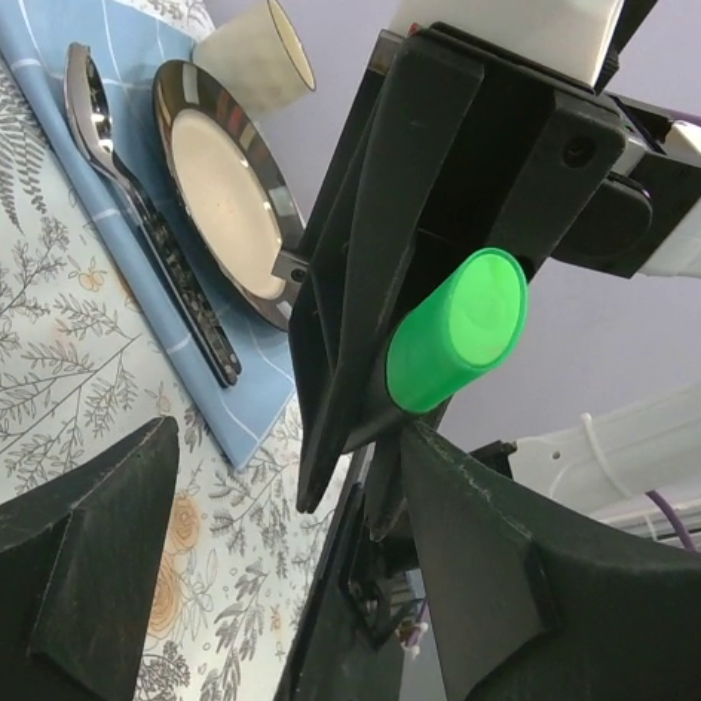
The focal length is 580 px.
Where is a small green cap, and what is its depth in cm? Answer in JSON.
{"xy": [464, 330], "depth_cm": 10.3}
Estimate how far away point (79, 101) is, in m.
0.311
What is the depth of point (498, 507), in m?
0.088
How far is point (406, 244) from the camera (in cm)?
15.1
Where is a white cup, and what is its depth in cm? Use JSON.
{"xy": [256, 58], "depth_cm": 49.2}
